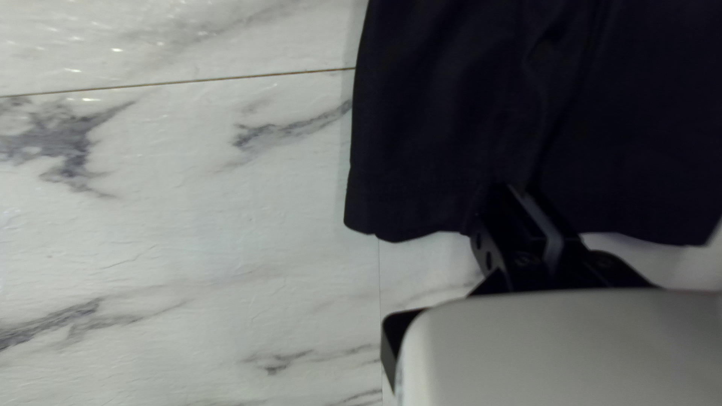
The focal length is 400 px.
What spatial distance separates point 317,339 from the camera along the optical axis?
0.270 meters

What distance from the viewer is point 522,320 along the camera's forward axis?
2.93 inches

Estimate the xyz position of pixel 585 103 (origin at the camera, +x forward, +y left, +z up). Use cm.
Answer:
(19.4, -11.6, 5.0)

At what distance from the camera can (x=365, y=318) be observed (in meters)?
0.264

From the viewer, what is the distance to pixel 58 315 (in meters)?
0.240

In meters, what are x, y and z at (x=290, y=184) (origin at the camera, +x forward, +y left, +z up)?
(0.205, 0.031, 0.011)

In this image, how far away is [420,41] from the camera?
0.168m

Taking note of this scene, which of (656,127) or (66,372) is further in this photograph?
(66,372)

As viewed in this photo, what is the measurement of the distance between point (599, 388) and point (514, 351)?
0.042 ft

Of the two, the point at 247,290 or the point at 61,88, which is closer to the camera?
the point at 61,88

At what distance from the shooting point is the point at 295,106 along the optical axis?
0.183 metres

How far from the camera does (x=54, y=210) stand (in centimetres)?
20.2

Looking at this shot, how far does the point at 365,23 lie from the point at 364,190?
0.245ft

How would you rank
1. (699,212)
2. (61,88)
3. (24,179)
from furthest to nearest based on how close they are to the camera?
(699,212) → (24,179) → (61,88)

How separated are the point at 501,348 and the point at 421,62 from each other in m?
0.136

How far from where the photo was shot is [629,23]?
177 millimetres

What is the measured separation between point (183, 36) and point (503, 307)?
15.9 cm

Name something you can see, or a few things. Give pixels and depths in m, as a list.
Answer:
- garment (444, 135): 0.188 m
